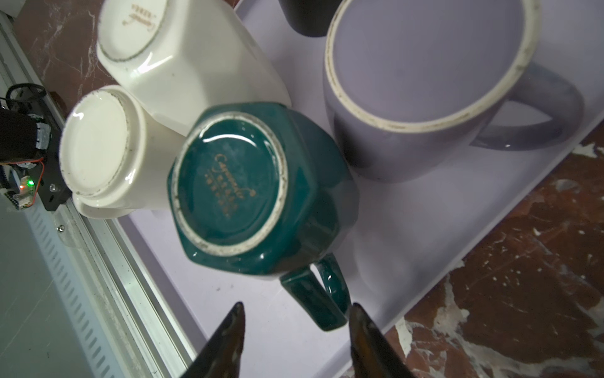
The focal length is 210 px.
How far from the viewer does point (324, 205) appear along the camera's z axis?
0.07m

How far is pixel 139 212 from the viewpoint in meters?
0.23

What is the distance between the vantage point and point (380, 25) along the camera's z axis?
0.300 feet

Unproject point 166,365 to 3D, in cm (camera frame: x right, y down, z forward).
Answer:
(-12.7, 16.1, 20.9)

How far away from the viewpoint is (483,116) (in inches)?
3.06

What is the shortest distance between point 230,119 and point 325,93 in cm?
5.1

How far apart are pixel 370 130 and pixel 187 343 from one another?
23.2cm

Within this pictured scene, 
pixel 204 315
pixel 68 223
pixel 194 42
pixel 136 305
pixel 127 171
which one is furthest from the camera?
pixel 68 223

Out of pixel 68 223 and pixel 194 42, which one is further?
pixel 68 223

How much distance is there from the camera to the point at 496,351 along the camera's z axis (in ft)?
0.45

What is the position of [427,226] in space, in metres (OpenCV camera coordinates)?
(0.094, 0.024, 0.151)

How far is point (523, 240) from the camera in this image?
0.449 ft

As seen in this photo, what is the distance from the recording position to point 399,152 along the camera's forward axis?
3.74 inches

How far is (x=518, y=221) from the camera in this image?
0.14 m

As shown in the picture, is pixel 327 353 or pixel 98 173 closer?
pixel 98 173

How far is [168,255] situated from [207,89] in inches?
6.92

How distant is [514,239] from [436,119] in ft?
0.40

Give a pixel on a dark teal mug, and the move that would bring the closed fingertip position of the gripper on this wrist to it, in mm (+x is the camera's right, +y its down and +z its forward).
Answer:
(249, 189), offset (-16, -51, -23)
